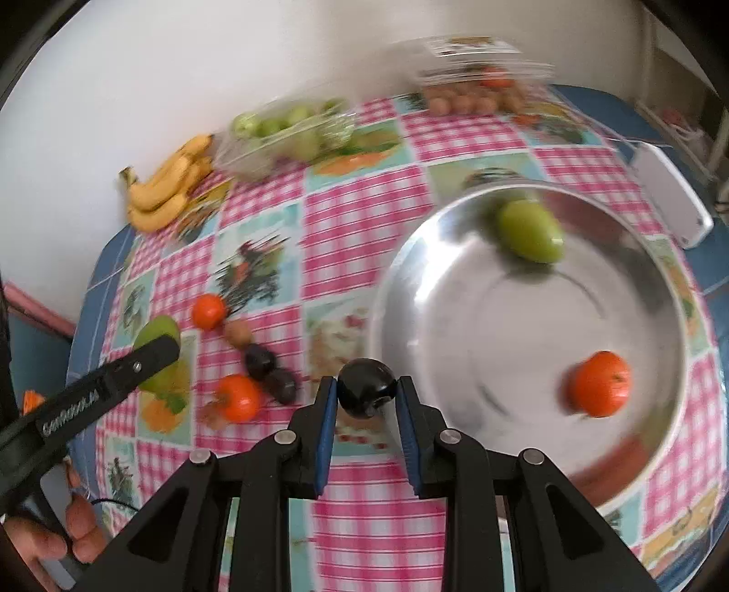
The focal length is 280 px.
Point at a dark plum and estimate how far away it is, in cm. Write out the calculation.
Position in the image: (366, 393)
Edge pixels: (344, 365), (382, 406)
Apparent size = √((382 − 344)² + (406 − 365)²) = 56 px
Actual size ≈ 2.4 cm
Distance from the camera = focal length × actual size ÷ apparent size = 280 × 2.4 ÷ 56 = 12.0 cm
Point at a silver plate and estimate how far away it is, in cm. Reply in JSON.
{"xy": [456, 319], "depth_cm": 18.2}
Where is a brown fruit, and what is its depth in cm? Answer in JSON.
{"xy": [238, 334], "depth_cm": 20.7}
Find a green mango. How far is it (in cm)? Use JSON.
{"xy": [531, 230], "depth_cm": 15.8}
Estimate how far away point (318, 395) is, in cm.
10.4
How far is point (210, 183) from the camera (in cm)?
37.4
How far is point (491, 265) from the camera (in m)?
0.188
